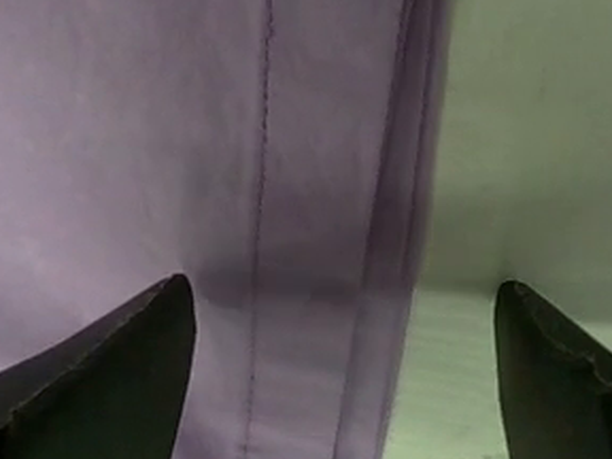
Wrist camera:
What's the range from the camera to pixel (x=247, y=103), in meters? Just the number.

0.136

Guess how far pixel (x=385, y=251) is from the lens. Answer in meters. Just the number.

0.148

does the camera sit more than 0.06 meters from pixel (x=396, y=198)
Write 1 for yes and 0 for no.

1

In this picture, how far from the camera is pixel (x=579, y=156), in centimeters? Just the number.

12.8

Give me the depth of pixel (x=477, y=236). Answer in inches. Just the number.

5.6

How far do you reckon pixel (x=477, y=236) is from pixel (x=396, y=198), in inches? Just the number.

0.6

